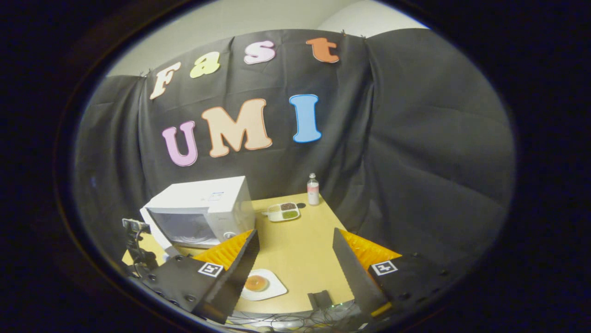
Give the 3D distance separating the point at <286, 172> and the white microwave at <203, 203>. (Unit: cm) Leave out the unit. 53.4
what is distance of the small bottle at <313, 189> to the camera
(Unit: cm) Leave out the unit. 74.4
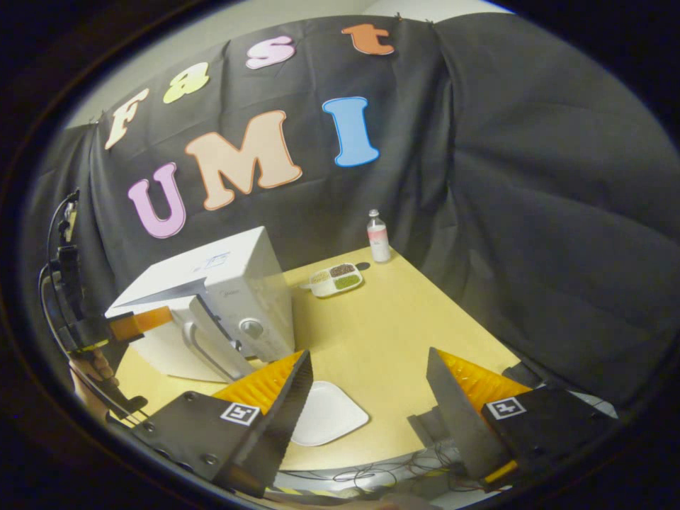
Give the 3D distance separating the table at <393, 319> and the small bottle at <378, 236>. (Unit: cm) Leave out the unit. 31.5
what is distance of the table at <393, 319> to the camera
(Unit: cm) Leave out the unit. 48.2
